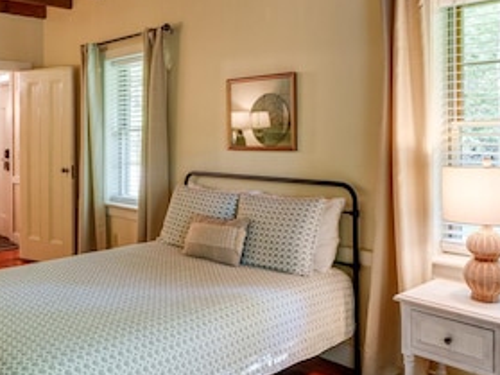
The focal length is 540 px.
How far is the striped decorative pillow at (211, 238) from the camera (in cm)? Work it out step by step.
Opposite edges: (186, 232), (244, 244)
Actual size ~ 34.1 cm
Size in pixels = sqrt((244 - 186)**2 + (244 - 232)**2) = 59 px
Distance from the camera = focal length * actual size / size in pixels = 540 * 34.1 / 59 = 312.1 cm
